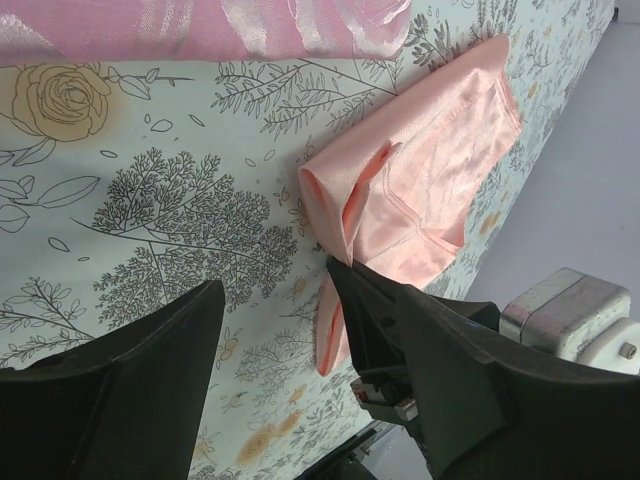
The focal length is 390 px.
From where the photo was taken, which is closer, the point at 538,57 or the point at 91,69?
the point at 91,69

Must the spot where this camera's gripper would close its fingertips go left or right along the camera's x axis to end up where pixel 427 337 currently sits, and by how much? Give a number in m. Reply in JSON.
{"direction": "right", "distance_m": 0.034}

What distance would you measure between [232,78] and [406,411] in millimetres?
173

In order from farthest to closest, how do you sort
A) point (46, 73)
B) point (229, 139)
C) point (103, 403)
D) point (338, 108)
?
point (338, 108), point (229, 139), point (46, 73), point (103, 403)

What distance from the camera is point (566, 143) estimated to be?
656 millimetres

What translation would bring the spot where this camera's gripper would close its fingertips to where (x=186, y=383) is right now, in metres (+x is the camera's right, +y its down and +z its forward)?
(-0.034, 0.021, -0.040)

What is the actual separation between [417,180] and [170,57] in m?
0.238

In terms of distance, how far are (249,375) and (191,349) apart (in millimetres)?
175

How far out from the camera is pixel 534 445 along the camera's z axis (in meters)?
0.060

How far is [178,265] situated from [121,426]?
4.61 inches

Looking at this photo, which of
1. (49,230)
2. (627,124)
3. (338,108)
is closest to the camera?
(49,230)

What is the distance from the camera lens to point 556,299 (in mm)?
138

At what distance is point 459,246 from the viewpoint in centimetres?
45.1

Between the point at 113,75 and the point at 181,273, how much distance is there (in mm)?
92

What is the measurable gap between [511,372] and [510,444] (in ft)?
0.040

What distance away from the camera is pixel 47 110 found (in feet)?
0.389

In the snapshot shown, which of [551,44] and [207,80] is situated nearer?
[207,80]

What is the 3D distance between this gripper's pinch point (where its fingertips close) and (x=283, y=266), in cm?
10.0

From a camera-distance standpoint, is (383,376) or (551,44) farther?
(551,44)

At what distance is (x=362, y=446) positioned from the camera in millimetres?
613

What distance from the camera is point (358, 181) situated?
0.734ft

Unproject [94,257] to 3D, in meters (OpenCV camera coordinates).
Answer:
(-0.085, 0.005, 0.151)

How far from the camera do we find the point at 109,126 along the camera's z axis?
0.134 meters

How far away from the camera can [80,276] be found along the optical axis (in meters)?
0.150

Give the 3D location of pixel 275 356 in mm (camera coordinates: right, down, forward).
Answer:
(-27, 84, 293)

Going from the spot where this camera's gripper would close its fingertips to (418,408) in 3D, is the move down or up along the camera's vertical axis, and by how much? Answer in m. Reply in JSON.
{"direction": "down", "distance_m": 0.033}

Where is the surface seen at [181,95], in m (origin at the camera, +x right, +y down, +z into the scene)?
(-0.050, -0.056, 0.148)
